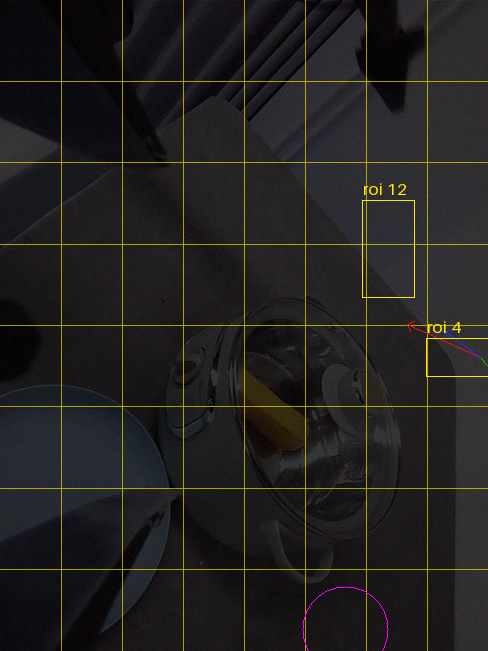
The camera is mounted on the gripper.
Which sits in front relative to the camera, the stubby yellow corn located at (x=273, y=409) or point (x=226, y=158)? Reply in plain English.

The closer one is the stubby yellow corn located at (x=273, y=409).

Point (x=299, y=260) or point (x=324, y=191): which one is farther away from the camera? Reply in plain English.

Point (x=324, y=191) is the more distant one.

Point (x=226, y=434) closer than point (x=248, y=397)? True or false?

true

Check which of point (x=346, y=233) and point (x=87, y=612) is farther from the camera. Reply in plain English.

Probably point (x=346, y=233).

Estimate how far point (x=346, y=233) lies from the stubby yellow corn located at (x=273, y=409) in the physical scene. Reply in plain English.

Best guess: 127.8 cm.

